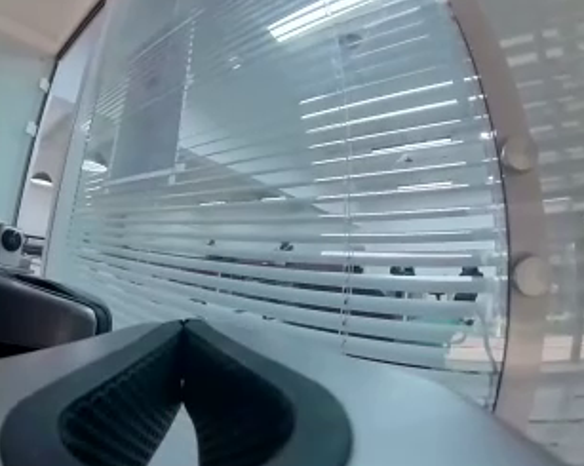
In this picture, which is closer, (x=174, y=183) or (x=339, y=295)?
(x=339, y=295)

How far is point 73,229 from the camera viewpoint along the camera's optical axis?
646 mm

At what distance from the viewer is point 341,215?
1.092 feet

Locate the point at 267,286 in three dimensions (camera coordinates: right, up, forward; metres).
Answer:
(-0.030, -0.068, 0.374)

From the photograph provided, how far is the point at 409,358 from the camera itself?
271 millimetres

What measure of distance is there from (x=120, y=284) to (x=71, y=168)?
19.02 inches

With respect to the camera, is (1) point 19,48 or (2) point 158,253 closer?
(2) point 158,253

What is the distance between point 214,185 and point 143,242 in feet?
0.646

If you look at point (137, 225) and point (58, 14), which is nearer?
point (137, 225)

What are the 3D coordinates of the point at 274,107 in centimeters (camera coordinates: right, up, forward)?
(-1.7, 17.9, 39.5)

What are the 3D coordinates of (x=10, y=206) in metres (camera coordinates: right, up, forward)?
(-1.515, 0.095, 1.071)

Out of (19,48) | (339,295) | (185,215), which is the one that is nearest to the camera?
(339,295)

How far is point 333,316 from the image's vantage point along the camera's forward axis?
12.77 inches

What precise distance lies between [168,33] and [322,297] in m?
0.670

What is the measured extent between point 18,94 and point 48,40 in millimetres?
477

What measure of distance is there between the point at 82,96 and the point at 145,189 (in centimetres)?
60.5

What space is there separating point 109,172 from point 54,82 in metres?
1.420

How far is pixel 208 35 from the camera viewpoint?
479mm

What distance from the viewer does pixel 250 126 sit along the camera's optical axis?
414mm

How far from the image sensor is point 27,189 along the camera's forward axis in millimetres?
1143

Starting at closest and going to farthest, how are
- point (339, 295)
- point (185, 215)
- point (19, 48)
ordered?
1. point (339, 295)
2. point (185, 215)
3. point (19, 48)

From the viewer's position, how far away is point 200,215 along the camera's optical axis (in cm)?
44.4

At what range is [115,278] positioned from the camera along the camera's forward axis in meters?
0.529
